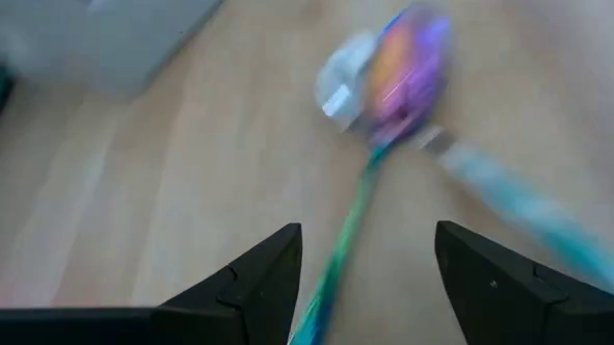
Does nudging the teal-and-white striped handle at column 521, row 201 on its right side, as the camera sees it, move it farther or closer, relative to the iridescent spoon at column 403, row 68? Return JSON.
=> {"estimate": "closer"}
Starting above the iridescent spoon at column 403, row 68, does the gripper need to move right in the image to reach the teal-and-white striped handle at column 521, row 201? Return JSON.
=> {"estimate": "yes"}
